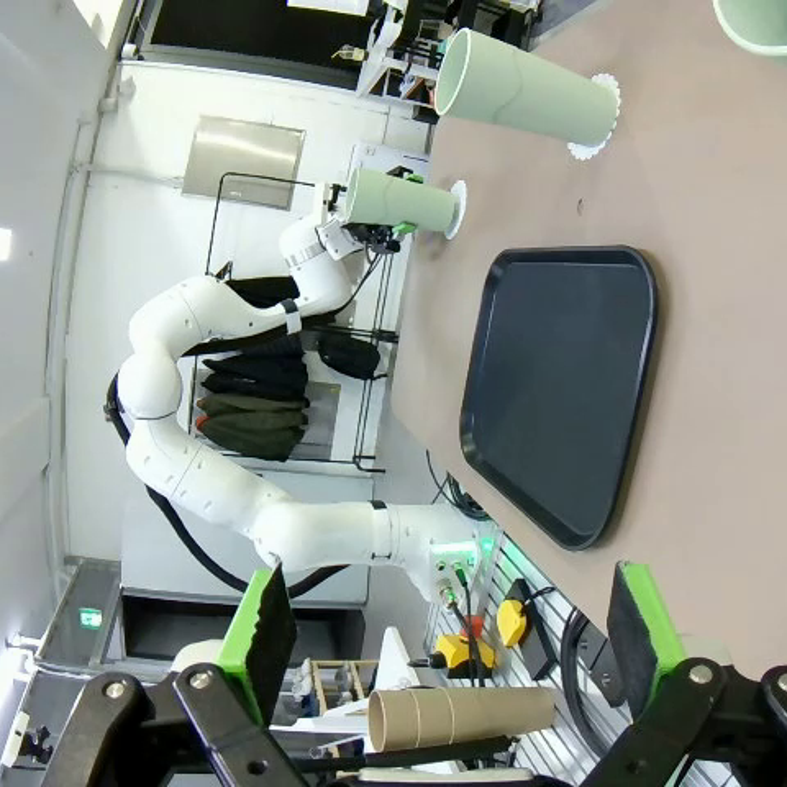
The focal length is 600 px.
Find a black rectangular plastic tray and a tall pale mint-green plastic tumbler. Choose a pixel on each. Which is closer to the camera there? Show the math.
Black rectangular plastic tray: pixel (566, 323), depth ≈ 56.6 cm
Tall pale mint-green plastic tumbler: pixel (495, 82), depth ≈ 45.2 cm
Compare the depths: 45.2 < 56.6
Closer to the camera: tall pale mint-green plastic tumbler
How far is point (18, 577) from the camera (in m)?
3.340
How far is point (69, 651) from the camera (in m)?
3.862
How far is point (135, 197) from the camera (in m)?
3.747
